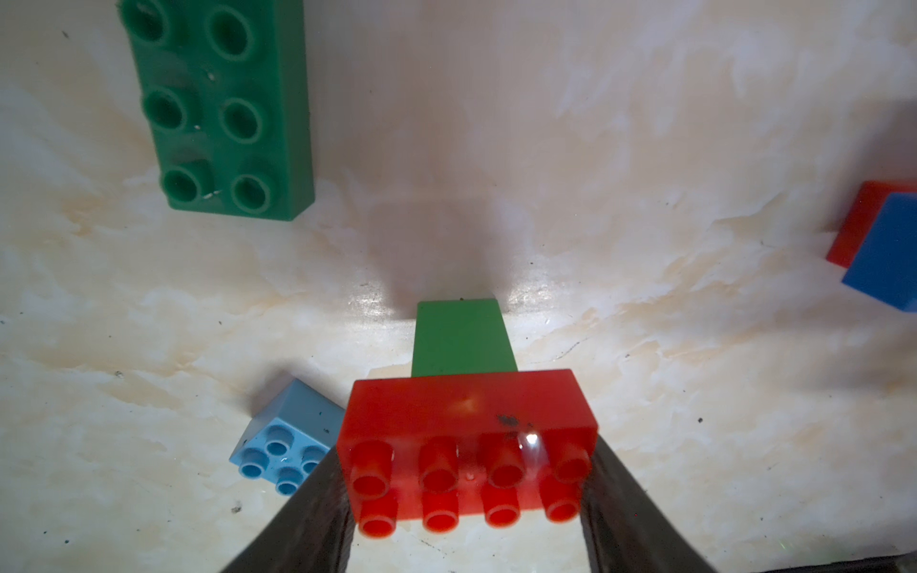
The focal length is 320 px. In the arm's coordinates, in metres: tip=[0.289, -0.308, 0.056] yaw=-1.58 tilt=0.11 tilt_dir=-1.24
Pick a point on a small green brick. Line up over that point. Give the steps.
Small green brick: pixel (463, 337)
Spot straight below the gripper: (449, 352)
Error right in the picture ≈ 0.004 m
Error up in the picture ≈ 0.024 m
Picture right, in the arm's axes = (cos(yaw), sin(yaw)) = (cos(-1.58), sin(-1.58)) = (-0.009, -1.000)
Picture up, in the arm's axes = (-sin(yaw), cos(yaw)) = (1.000, -0.009)
Move = error right · picture right + error up · picture up = 0.004 · (-0.009, -1.000) + 0.024 · (1.000, -0.009) = (0.024, -0.004) m
New position = tip + move = (0.289, -0.308) + (0.024, -0.004) = (0.313, -0.312) m
Length of the move = √(0.024² + (-0.004)²) = 0.024 m
Lined up before moving (within 0.02 m)? 0.024 ≥ 0.02, so no
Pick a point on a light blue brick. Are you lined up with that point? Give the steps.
Light blue brick: pixel (285, 437)
Spot straight below the gripper: (449, 352)
Error right in the picture ≈ -0.064 m
Error up in the picture ≈ -0.017 m
Picture right, in the arm's axes = (cos(yaw), sin(yaw)) = (cos(-1.58), sin(-1.58)) = (-0.009, -1.000)
Picture up, in the arm's axes = (-sin(yaw), cos(yaw)) = (1.000, -0.009)
Move = error right · picture right + error up · picture up = -0.064 · (-0.009, -1.000) + (-0.017) · (1.000, -0.009) = (-0.016, 0.064) m
New position = tip + move = (0.289, -0.308) + (-0.016, 0.064) = (0.273, -0.244) m
Length of the move = √((-0.016)² + 0.064²) = 0.066 m
Lined up (within 0.02 m)? 0.066 ≥ 0.02, so no
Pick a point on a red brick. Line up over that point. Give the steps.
Red brick: pixel (467, 411)
Spot straight below the gripper: (449, 352)
Error right in the picture ≈ 0.001 m
Error up in the picture ≈ 0.032 m, ignoring height (the point only appears below the landing spot because of the viewpoint)
Picture right, in the arm's axes = (cos(yaw), sin(yaw)) = (cos(-1.58), sin(-1.58)) = (-0.009, -1.000)
Picture up, in the arm's axes = (-sin(yaw), cos(yaw)) = (1.000, -0.009)
Move = error right · picture right + error up · picture up = 0.001 · (-0.009, -1.000) + 0.032 · (1.000, -0.009) = (0.032, -0.001) m
New position = tip + move = (0.289, -0.308) + (0.032, -0.001) = (0.321, -0.309) m
Length of the move = √(0.032² + (-0.001)²) = 0.032 m
Lined up before moving (within 0.02 m)? 0.032 ≥ 0.02, so no
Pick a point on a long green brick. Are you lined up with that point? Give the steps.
Long green brick: pixel (222, 109)
Spot straight below the gripper: (449, 352)
Error right in the picture ≈ -0.053 m
Error up in the picture ≈ 0.088 m
Picture right, in the arm's axes = (cos(yaw), sin(yaw)) = (cos(-1.58), sin(-1.58)) = (-0.009, -1.000)
Picture up, in the arm's axes = (-sin(yaw), cos(yaw)) = (1.000, -0.009)
Move = error right · picture right + error up · picture up = -0.053 · (-0.009, -1.000) + 0.088 · (1.000, -0.009) = (0.088, 0.052) m
New position = tip + move = (0.289, -0.308) + (0.088, 0.052) = (0.377, -0.256) m
Length of the move = √(0.088² + 0.052²) = 0.102 m
Lined up (within 0.02 m)? 0.102 ≥ 0.02, so no
